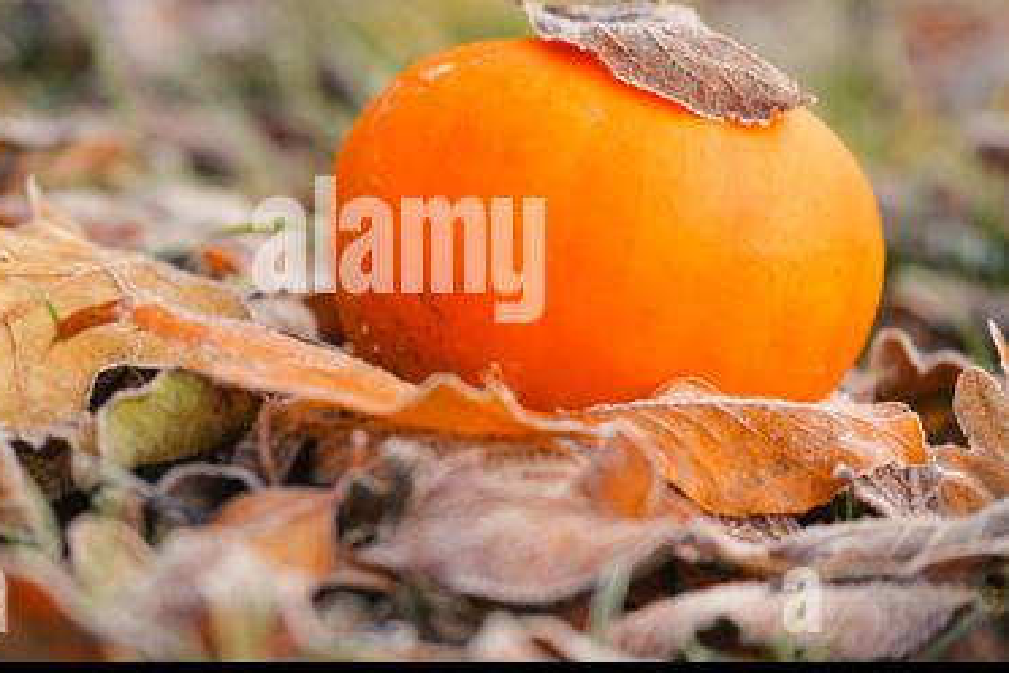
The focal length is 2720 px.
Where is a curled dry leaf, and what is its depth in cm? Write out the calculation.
Pixel: (796, 622)
Endpoints: (611, 628), (975, 601)
Apparent size = sqrt((975 - 611)^2 + (628 - 601)^2) = 365 px
Actual size: about 7.2 cm
Depth = focal length * actual size / apparent size = 2720 * 7.2 / 365 = 53.7 cm
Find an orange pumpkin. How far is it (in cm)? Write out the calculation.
Pixel: (619, 234)
Endpoints: (337, 169), (880, 289)
Apparent size = sqrt((880 - 337)^2 + (289 - 169)^2) = 556 px
Actual size: about 12.4 cm
Depth = focal length * actual size / apparent size = 2720 * 12.4 / 556 = 60.7 cm
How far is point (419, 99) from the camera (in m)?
0.625
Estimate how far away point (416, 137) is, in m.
0.620
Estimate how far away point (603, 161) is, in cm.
60.2
